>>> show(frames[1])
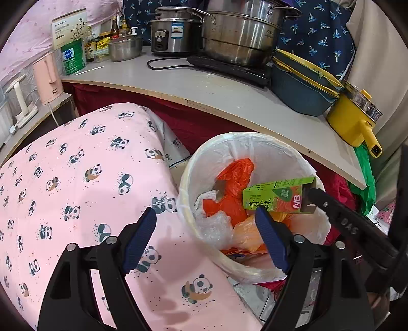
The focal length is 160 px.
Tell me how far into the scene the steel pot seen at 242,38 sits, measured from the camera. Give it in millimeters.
343

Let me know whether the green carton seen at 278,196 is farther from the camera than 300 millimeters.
No.

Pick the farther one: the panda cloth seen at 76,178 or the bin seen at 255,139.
bin

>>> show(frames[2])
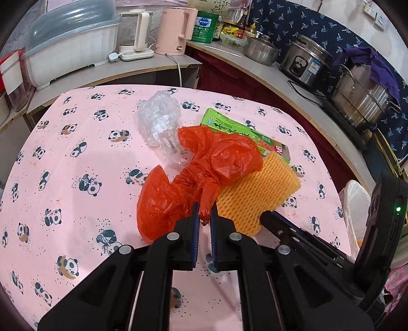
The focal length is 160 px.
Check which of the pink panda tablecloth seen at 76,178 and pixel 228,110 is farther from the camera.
pixel 228,110

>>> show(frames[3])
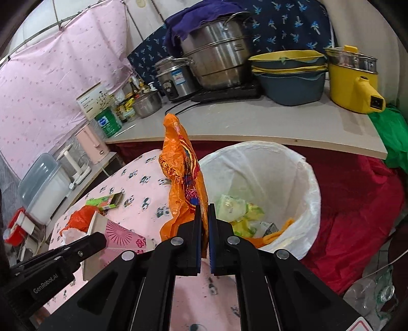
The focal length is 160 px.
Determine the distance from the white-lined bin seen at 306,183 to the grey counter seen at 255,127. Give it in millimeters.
180

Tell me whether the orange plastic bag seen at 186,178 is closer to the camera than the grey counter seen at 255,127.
Yes.

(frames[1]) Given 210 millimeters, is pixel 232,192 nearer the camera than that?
No.

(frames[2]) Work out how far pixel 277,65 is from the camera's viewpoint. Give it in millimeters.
731

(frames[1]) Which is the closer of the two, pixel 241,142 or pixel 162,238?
pixel 162,238

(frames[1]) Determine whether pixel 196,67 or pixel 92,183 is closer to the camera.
pixel 92,183

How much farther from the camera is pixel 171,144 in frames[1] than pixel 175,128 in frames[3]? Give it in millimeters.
339

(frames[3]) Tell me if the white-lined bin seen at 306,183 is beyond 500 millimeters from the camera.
No.

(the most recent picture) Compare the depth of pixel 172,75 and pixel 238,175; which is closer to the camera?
pixel 238,175

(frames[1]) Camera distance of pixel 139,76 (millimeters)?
402

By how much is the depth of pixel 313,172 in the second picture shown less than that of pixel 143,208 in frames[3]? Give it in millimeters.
55

